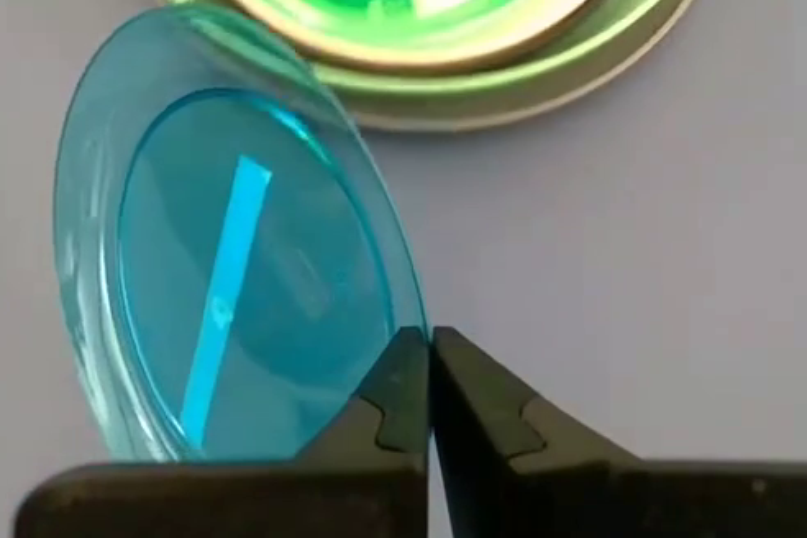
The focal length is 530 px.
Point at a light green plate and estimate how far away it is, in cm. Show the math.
Position in the image: (489, 97)
Edge pixels: (349, 109), (678, 19)
Apparent size = √((678 - 349)² + (109 - 19)²) = 341 px
Actual size ≈ 13.9 cm
Depth = focal length · actual size / apparent size = 530 · 13.9 / 341 = 21.6 cm
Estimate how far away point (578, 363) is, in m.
0.21
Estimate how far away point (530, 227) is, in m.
0.22
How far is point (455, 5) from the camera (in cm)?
21.4
